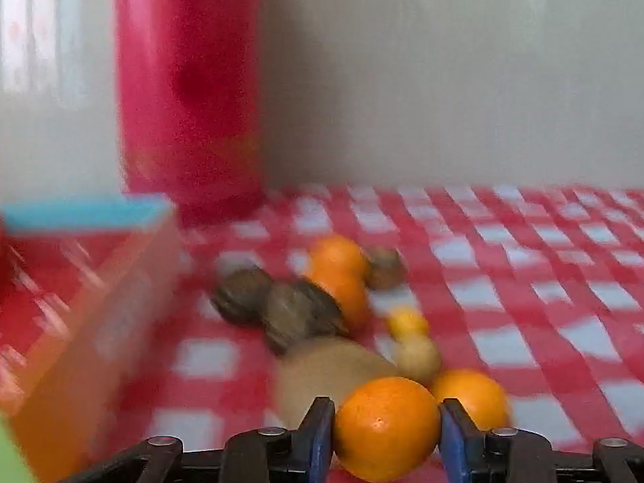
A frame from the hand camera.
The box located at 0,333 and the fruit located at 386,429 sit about 28.6 centimetres from each other.
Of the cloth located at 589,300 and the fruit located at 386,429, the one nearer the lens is the fruit.
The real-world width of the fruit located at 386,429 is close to 3.1 centimetres.
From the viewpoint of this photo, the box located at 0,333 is 25.6 centimetres away.
